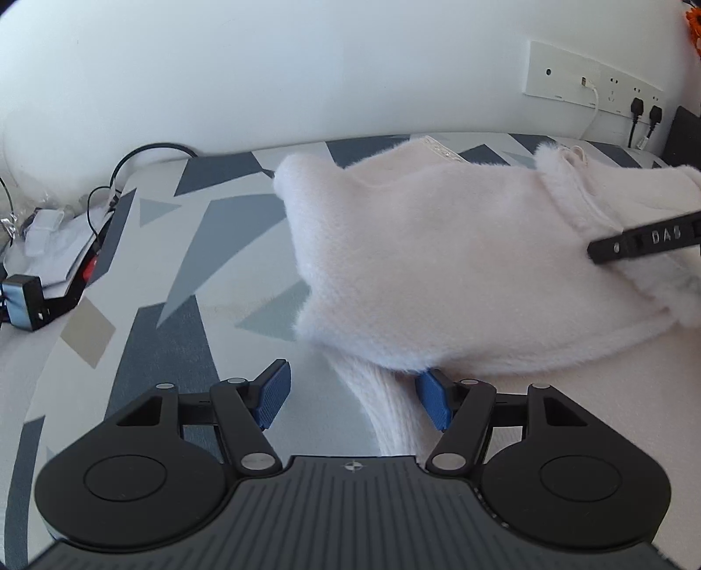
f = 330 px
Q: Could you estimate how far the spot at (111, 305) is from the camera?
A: 22.4cm
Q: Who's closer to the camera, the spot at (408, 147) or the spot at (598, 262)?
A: the spot at (598, 262)
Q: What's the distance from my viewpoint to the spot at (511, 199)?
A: 22.5cm
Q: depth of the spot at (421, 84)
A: 36.0cm
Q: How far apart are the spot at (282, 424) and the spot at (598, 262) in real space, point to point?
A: 23.0cm
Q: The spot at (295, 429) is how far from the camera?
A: 15.3cm
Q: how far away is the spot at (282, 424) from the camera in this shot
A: 15.5cm
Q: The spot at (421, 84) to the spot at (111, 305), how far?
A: 43.2cm
